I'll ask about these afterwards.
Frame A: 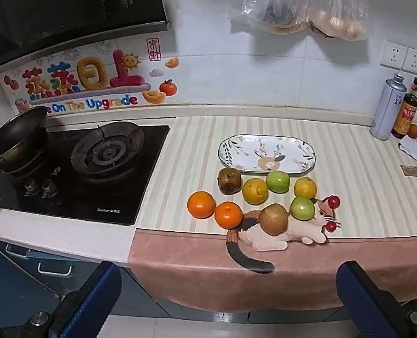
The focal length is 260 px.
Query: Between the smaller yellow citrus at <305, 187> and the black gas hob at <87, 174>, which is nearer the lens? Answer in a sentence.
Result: Of the black gas hob at <87, 174> and the smaller yellow citrus at <305, 187>, nearest the camera position is the smaller yellow citrus.
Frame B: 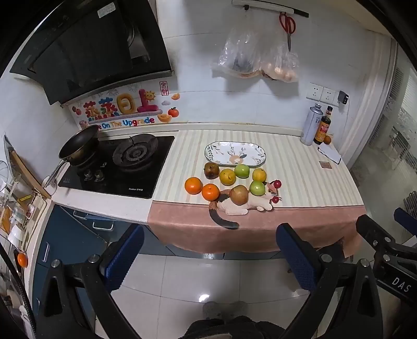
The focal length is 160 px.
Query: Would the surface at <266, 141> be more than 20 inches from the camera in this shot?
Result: yes
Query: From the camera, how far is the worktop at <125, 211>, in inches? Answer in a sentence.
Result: In camera coordinates, the worktop at <125, 211> has a depth of 22.0 inches.
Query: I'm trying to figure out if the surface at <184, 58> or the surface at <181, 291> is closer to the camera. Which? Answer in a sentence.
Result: The nearer to the camera, of the surface at <184, 58> and the surface at <181, 291>, is the surface at <184, 58>.
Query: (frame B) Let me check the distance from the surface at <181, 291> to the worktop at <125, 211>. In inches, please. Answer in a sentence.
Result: The straight-line distance between the surface at <181, 291> and the worktop at <125, 211> is 33.1 inches.
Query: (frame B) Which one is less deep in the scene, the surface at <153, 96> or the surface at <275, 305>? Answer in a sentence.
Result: Comparing the surface at <153, 96> with the surface at <275, 305>, the nearer to the camera is the surface at <153, 96>.
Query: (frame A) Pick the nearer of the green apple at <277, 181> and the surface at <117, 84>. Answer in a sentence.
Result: Between the green apple at <277, 181> and the surface at <117, 84>, the one that comes first in depth is the green apple at <277, 181>.
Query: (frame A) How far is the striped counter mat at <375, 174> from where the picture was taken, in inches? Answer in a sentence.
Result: Relative to the camera, the striped counter mat at <375, 174> sits at a depth of 26.3 inches.
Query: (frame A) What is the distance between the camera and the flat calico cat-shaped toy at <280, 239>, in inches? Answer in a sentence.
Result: Looking through the camera, the flat calico cat-shaped toy at <280, 239> is about 21.9 inches away.
